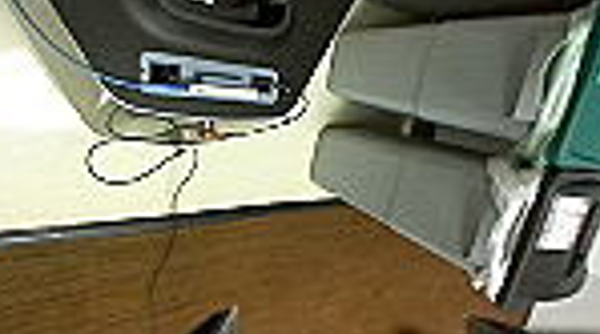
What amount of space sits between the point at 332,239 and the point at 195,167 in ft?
2.19

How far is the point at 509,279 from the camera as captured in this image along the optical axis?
0.75 meters

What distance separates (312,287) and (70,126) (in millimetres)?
1026

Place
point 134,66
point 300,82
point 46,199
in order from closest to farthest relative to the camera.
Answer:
point 134,66
point 300,82
point 46,199

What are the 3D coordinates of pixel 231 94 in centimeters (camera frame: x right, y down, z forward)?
(-9.9, -10.5, 52.5)

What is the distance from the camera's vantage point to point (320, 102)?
3.963ft

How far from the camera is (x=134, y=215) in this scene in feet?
2.98

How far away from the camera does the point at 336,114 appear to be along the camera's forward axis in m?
1.26

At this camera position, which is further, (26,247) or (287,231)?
(287,231)

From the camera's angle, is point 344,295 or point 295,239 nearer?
point 295,239

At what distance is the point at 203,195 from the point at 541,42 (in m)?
0.85

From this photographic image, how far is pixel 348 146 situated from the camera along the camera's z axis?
1.12 metres

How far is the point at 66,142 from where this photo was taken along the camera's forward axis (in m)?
0.77

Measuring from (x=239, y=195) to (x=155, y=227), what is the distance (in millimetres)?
264

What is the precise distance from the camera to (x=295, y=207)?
4.114 ft

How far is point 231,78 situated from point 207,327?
0.48 m

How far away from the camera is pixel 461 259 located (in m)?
0.82

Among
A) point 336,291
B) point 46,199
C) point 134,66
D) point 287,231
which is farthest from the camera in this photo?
point 336,291

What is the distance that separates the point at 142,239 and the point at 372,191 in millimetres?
631

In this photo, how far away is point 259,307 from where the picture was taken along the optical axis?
1.28m

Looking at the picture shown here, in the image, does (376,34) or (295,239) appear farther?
(295,239)

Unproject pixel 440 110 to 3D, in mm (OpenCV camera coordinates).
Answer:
(331, -133, 876)

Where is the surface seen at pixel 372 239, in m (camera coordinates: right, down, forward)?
(0.316, 0.319, 1.616)
